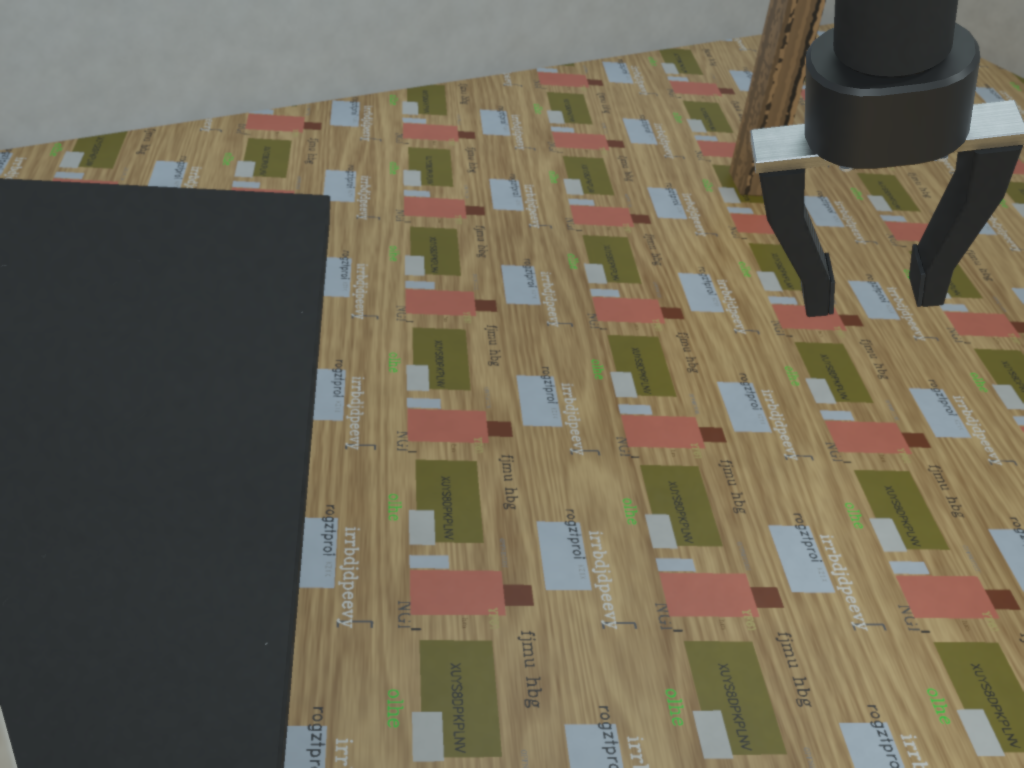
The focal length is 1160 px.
Query: depth of point (810,191)
Use m. Round it. Reply in plain English.
Result: Approximately 2.6 m.
Query: Which of these two is further from the camera: point (655,389), point (949,688)? Reply in plain English.
Result: It's point (655,389).
Query: For this image, determine the depth of point (767,88). Use m. Round it. Reply in plain English.
Result: 2.4 m, roughly.
Query: depth from camera for point (988,55)
Use m. Round it. Reply in plain English.
Result: 3.4 m from the camera.
Query: Is point (840,269) farther from the camera than point (856,172), or is it the other way around? Reply in plain English.
Result: Point (856,172).
Query: How much is the distance from point (767,88) to point (655,389)? Use m. Round it. Reply in plain English.
Result: The distance is about 0.8 m.
